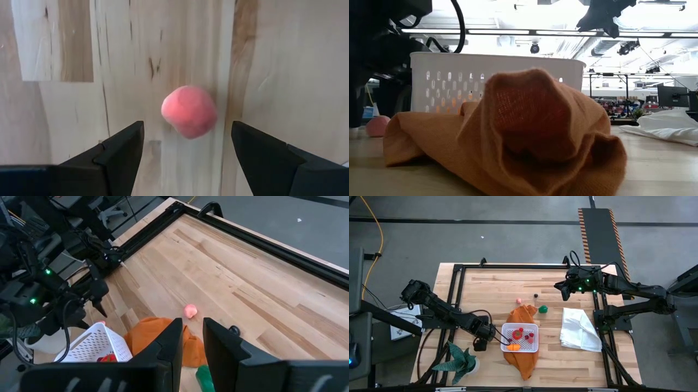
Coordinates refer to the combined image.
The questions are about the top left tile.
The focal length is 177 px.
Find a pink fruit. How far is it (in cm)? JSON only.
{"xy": [189, 110], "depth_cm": 10.3}
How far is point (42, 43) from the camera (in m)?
0.109
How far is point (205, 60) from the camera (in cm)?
11.8
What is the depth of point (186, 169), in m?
0.133
